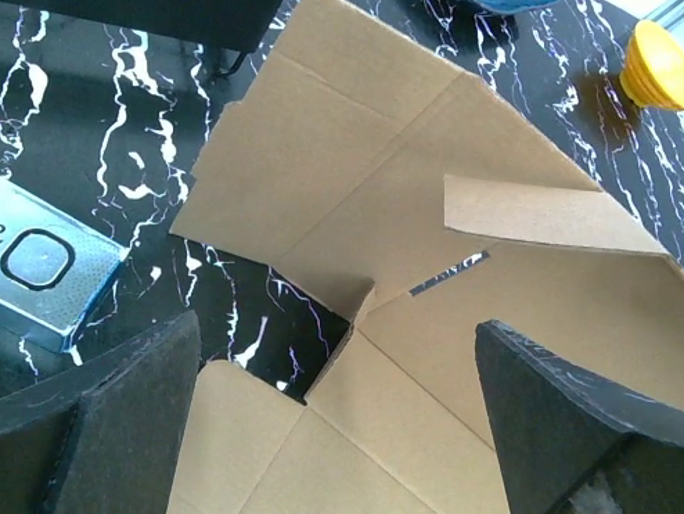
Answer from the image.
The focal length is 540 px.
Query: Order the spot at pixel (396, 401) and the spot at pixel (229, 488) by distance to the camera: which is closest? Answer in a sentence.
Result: The spot at pixel (229, 488) is closer.
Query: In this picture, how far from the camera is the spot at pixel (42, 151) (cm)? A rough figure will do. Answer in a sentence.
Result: It's about 28 cm away.
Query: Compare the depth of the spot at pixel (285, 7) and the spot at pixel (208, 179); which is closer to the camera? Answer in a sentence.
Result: The spot at pixel (208, 179) sits closer.
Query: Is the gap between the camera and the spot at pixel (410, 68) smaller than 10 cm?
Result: no
